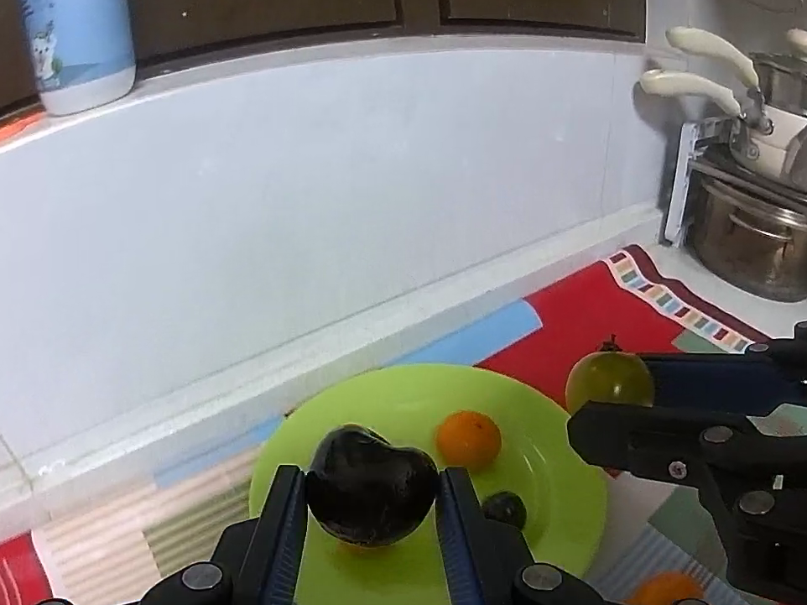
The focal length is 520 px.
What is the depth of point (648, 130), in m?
0.494
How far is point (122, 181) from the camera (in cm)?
24.4
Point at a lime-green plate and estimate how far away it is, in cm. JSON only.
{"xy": [570, 518], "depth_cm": 27.7}
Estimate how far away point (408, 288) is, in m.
0.403
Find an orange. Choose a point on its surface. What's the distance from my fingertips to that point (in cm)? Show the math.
Where the fingertips would meet: at (370, 483), depth ≈ 13.1 cm
Orange: at (466, 438), depth ≈ 31.1 cm
Ahead = object depth − fingertip depth = 31.1 − 13.1 = 18.0 cm
Right of the fingertips ≈ 5.9 cm
Down from the fingertips ≈ 2.0 cm
Distance = √(ahead² + right² + down²) = √(18.0² + 5.9² + 2.0²) = 19.0 cm
